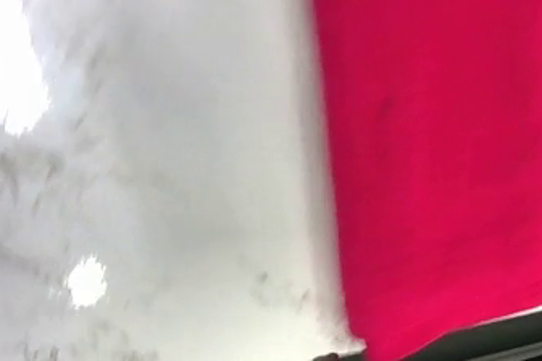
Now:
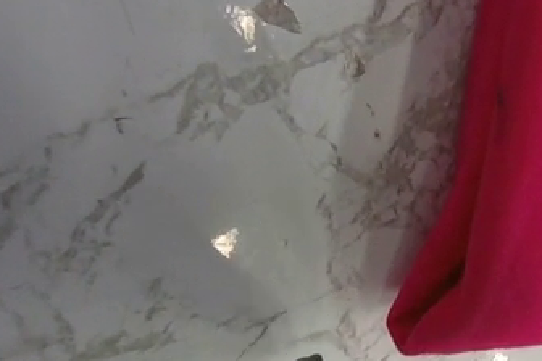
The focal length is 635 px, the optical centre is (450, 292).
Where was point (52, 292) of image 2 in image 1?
out of view
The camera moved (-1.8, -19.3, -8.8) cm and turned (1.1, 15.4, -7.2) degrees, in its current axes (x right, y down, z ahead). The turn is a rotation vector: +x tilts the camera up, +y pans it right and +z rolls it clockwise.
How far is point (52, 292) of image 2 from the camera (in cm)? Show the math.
In image 1: out of view, so can't triangulate
Depth ≈ 11.9 cm
